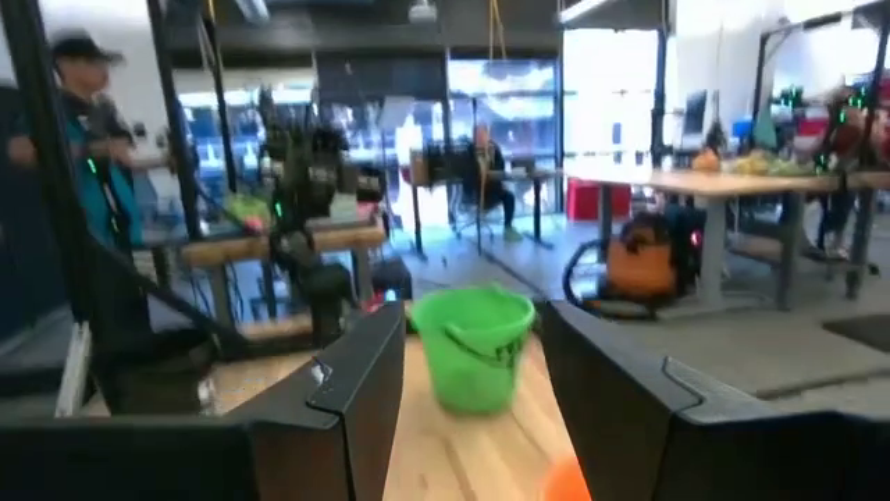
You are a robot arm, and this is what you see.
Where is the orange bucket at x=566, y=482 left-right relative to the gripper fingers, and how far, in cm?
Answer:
8.2 right
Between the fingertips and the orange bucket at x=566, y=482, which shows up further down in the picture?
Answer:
the orange bucket at x=566, y=482
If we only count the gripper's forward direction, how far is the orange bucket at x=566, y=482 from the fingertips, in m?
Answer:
0.161
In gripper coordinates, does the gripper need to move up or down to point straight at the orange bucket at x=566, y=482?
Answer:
down
